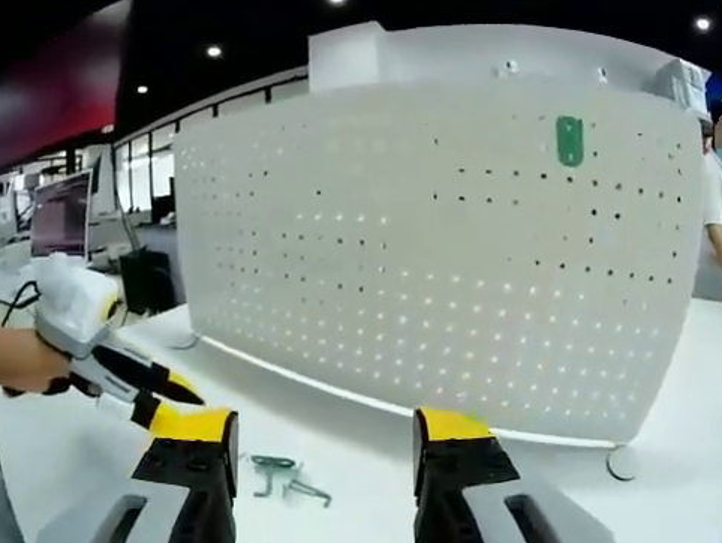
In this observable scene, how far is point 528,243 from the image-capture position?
10.18 inches

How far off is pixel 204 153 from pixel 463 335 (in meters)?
0.42

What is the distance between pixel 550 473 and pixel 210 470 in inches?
13.39

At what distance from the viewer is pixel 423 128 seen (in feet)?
0.90

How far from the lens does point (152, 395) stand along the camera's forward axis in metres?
0.22

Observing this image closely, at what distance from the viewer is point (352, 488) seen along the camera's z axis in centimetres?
24.9

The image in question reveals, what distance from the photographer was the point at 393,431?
33.0cm

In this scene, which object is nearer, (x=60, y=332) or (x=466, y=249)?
(x=60, y=332)

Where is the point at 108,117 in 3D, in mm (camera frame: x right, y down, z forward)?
(-507, -318, 436)

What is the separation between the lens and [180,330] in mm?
540

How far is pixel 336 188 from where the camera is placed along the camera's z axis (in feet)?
1.07

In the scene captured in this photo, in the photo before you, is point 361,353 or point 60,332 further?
point 361,353

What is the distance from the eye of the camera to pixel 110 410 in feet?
0.60

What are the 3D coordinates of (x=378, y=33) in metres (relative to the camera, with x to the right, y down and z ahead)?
(0.217, -2.090, 2.226)

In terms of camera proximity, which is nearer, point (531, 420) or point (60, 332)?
point (60, 332)

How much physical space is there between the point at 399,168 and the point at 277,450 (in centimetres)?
31.5

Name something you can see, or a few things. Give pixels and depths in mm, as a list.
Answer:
- distant screens (66,216): 546 mm

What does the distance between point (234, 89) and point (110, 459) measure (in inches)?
185.00
